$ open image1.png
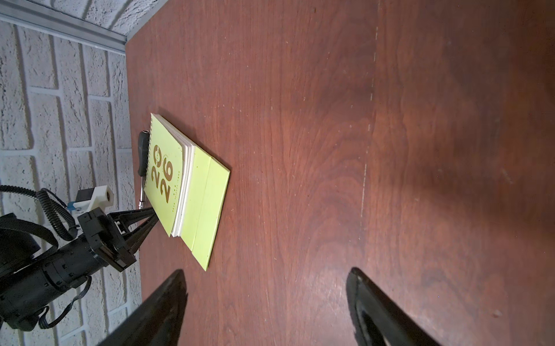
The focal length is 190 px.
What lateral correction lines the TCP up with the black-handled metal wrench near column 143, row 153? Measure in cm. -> left 24.2 cm
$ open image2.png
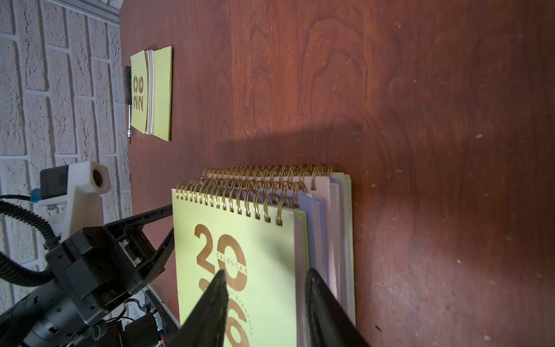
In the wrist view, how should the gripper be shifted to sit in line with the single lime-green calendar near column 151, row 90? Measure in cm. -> left 23.3 cm and up 4.8 cm
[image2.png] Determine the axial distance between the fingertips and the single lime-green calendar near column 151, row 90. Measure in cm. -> ~34.5 cm
